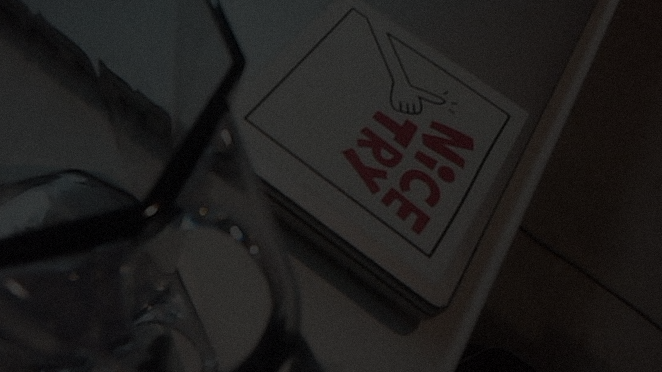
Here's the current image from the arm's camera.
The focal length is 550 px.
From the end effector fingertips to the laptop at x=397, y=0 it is 18 centimetres.
